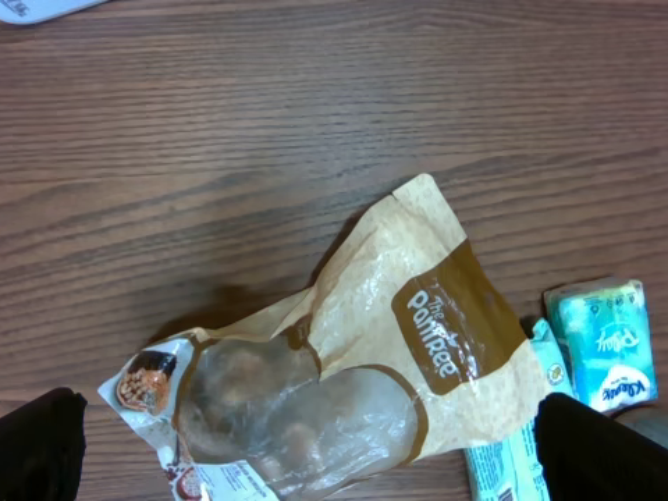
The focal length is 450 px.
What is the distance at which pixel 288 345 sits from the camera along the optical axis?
23.3 cm

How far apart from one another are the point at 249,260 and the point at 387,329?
3.69 inches

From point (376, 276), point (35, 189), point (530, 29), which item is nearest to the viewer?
point (376, 276)

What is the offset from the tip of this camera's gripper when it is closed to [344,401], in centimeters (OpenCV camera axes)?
(0.8, 4.1, 13.2)

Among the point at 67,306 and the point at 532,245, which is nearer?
the point at 67,306

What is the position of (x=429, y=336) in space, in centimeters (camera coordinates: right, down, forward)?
(5.0, 4.5, 23.7)

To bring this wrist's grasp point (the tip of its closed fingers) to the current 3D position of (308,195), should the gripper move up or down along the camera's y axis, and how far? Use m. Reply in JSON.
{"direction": "up", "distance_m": 0.067}

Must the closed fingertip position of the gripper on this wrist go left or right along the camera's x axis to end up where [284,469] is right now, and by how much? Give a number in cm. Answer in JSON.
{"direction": "left", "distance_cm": 2.2}

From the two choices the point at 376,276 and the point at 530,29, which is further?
the point at 530,29

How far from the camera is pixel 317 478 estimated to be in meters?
0.23

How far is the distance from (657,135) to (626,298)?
11.0 centimetres

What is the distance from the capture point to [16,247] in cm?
25.6

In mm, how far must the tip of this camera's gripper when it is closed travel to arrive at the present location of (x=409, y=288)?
142

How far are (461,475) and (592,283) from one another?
0.15 meters

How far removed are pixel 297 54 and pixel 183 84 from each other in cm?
6.9

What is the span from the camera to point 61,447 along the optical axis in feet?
0.28

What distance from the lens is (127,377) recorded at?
22.7 centimetres

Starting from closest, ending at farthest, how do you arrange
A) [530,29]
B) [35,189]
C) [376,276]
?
[376,276] < [35,189] < [530,29]

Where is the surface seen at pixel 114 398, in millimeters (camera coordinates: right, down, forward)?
(-113, 76, 228)

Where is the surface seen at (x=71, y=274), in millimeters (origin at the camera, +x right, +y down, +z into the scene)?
(-155, 14, 260)

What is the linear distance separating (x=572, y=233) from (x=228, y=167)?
0.22 meters

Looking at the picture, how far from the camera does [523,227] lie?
0.939ft

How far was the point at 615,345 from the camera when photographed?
267 millimetres

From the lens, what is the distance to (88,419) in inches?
10.52

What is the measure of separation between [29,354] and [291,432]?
6.54 inches

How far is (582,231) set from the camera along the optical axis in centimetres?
29.0

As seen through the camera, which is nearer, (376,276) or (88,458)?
(376,276)
